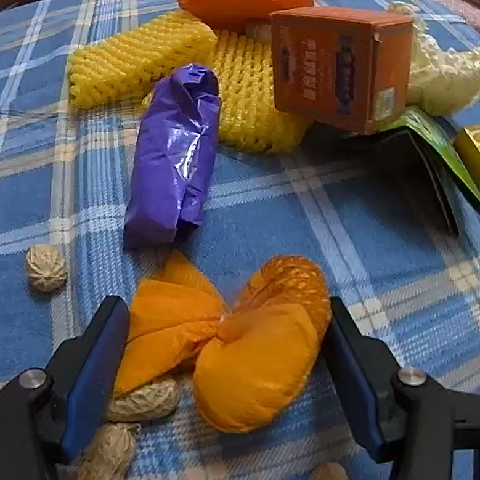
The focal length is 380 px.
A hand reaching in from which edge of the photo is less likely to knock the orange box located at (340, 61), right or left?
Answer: left
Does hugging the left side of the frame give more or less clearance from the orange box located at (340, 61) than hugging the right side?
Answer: more
